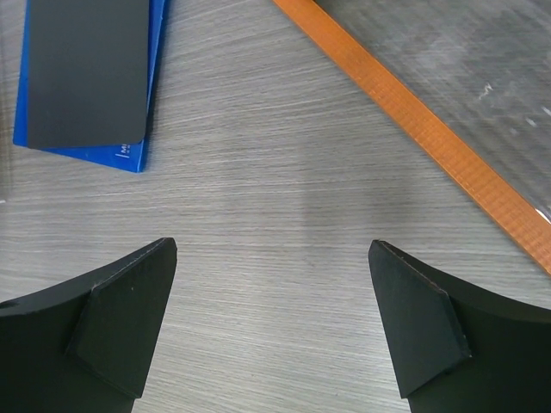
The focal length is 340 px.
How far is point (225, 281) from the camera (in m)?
0.306
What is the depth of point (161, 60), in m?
0.332
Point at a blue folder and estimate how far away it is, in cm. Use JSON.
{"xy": [121, 157], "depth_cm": 34.3}
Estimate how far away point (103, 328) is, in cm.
8.9
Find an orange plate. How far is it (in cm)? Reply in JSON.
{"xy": [488, 189], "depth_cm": 20.1}
